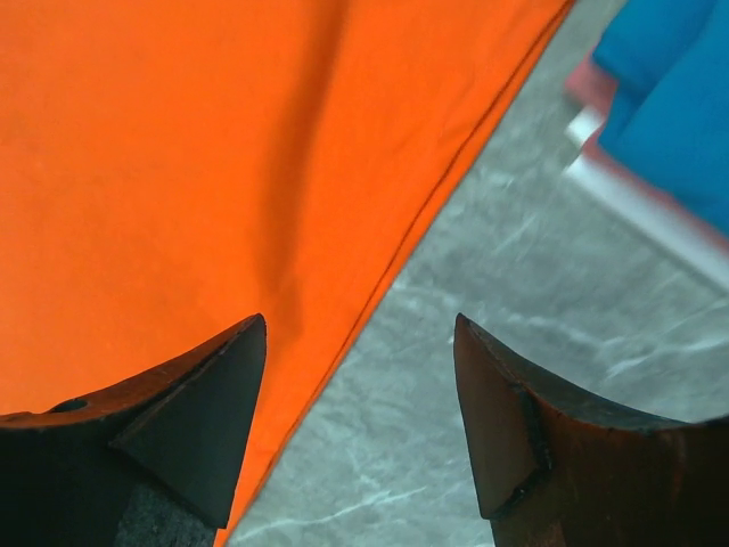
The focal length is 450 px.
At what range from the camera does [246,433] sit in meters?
0.13

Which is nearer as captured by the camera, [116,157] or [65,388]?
[116,157]

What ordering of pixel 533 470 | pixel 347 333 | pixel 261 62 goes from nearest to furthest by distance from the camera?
pixel 533 470 < pixel 261 62 < pixel 347 333

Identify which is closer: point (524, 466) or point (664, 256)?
point (524, 466)

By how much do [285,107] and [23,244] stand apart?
0.17 m

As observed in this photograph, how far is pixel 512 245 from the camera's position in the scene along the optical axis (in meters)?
0.23

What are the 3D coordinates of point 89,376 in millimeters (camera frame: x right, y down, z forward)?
(-168, 62, 261)

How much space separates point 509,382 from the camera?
90mm

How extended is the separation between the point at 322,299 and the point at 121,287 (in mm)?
113

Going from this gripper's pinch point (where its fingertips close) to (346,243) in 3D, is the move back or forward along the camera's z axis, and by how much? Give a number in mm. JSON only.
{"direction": "forward", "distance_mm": 81}

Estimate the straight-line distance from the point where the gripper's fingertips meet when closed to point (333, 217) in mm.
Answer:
92

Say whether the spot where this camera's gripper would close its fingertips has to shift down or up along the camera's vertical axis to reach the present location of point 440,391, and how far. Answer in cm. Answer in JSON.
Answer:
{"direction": "down", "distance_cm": 4.8}

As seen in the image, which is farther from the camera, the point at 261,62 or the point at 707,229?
the point at 261,62

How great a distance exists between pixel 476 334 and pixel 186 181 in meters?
0.17

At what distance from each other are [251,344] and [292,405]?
0.14 metres

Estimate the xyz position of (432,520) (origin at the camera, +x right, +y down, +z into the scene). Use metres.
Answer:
(0.036, 0.152, 0.272)

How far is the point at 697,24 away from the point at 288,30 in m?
0.16

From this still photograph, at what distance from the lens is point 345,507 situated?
274 millimetres

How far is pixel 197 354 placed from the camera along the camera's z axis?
4.21 inches

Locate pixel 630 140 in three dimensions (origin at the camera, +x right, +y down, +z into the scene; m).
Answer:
(0.087, -0.044, 0.151)

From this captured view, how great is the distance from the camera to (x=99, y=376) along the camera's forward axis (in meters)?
0.26

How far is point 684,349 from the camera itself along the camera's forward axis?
23.3cm

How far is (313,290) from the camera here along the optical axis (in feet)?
0.78

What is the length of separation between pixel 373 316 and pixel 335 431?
7.5 centimetres

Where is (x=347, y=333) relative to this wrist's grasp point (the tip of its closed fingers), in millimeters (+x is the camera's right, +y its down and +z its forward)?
(-9, 15, 94)

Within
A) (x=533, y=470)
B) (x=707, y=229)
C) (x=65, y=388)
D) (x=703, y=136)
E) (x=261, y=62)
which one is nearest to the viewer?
(x=533, y=470)

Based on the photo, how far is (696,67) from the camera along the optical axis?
0.462 feet
